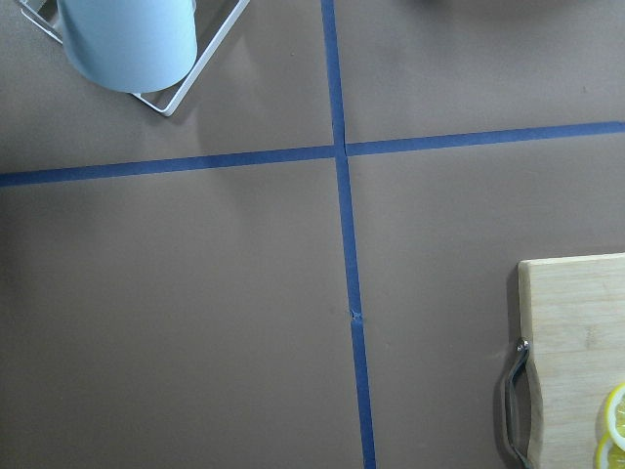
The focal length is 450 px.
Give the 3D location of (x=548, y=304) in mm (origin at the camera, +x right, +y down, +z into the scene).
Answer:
(185, 53, 357)

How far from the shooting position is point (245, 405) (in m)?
0.36

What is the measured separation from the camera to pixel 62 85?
34.7cm

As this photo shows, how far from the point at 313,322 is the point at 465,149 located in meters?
0.18

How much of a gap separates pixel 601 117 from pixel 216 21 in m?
0.32

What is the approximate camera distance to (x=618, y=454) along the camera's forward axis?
1.162ft

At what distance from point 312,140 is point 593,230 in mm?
242

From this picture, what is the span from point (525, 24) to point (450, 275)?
21.2 centimetres

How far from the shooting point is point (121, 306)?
353 mm

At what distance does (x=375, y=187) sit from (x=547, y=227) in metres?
0.15

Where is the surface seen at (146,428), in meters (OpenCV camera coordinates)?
(-0.130, 0.150, 0.356)

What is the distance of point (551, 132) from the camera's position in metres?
0.37

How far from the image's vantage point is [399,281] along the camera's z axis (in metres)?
0.36

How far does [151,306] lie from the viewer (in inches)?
13.95

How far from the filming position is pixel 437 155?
36.6 centimetres

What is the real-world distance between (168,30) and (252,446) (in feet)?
0.99

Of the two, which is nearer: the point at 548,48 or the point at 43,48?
the point at 43,48

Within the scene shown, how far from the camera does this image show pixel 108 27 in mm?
230

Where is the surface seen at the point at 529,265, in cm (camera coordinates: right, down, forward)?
(17.1, 2.2, 35.8)
